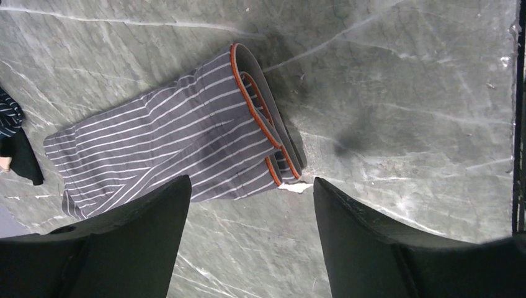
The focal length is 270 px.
Should the end effector go left or right so it's aligned with the thin grey pinstriped cloth underwear?
left

Looking down the gripper's axis, how far ahead of the tips is the thin grey pinstriped cloth underwear, in inches?
0.9 inches

